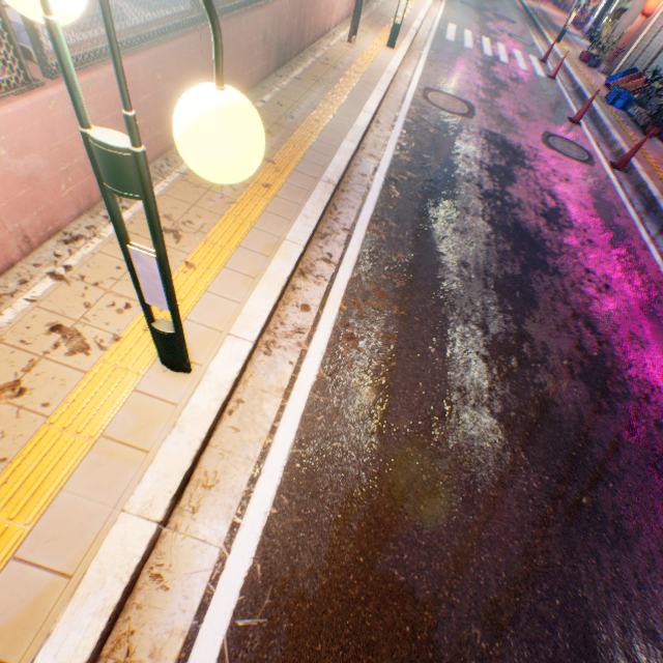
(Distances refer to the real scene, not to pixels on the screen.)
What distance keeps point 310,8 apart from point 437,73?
4.67m

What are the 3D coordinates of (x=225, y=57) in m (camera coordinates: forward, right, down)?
(4.41, -1.41, -3.65)

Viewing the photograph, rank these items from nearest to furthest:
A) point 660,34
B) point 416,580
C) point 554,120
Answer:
point 416,580 < point 554,120 < point 660,34

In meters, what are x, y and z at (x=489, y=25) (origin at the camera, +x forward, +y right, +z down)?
(16.88, 8.04, -15.58)

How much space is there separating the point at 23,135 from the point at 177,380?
6.72 feet

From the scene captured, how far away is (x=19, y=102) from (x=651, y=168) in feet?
39.6

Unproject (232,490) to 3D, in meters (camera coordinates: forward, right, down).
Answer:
(2.30, -0.69, 1.10)

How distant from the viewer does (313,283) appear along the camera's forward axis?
11.9 feet

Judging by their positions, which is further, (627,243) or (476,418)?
(627,243)

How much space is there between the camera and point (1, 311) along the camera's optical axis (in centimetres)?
243

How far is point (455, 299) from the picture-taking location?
4.02m

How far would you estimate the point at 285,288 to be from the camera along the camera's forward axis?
336 centimetres

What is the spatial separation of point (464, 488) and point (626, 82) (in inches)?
696

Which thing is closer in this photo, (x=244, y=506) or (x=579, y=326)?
(x=244, y=506)

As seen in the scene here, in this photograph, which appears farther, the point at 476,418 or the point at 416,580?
the point at 476,418

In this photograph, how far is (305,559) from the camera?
2178mm

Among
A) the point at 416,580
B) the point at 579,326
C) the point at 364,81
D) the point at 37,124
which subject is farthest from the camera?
the point at 364,81

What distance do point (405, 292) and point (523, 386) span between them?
1600 millimetres

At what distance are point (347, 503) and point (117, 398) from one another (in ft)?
5.87

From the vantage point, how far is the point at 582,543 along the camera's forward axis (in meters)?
2.67

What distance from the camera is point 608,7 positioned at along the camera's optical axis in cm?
2056

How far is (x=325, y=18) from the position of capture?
307 inches

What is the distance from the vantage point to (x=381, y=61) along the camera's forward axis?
27.0 feet
